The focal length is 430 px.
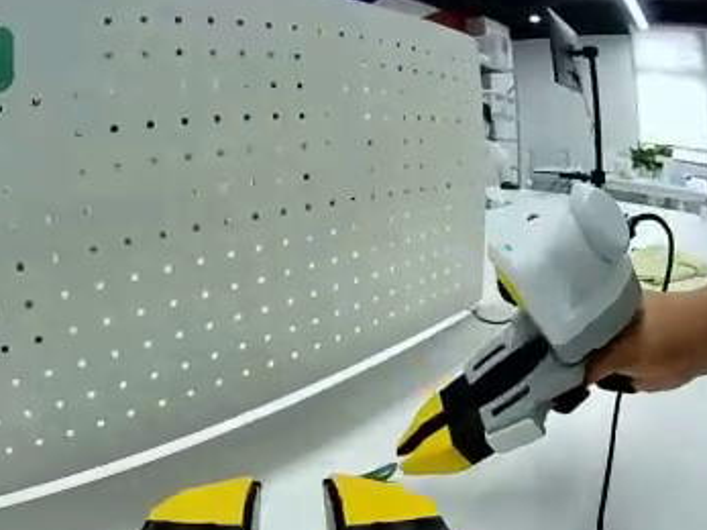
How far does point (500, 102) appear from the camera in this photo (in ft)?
14.116

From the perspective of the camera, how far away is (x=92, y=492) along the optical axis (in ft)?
0.811

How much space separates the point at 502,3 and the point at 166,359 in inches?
210.18

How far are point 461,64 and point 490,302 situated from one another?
33.2cm

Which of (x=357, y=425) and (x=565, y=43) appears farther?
(x=565, y=43)

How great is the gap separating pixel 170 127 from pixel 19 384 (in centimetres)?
20.8

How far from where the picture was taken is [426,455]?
247mm

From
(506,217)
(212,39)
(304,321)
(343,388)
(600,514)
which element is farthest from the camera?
(506,217)

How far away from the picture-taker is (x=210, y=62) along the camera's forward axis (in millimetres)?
276

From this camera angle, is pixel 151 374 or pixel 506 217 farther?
pixel 506 217

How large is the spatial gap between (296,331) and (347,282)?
6.9 centimetres

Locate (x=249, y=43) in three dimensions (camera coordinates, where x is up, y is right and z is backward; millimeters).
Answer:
(171, -74, -293)

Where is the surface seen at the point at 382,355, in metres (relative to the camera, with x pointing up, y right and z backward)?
(-0.100, 0.033, -0.472)

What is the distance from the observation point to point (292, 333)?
373 mm

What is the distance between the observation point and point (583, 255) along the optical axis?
187 millimetres

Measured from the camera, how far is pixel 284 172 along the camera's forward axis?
337 millimetres

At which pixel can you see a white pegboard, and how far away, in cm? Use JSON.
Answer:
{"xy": [192, 186], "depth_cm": 28.6}

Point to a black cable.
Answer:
(604, 496)

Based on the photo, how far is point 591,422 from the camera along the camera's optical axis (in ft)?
1.070
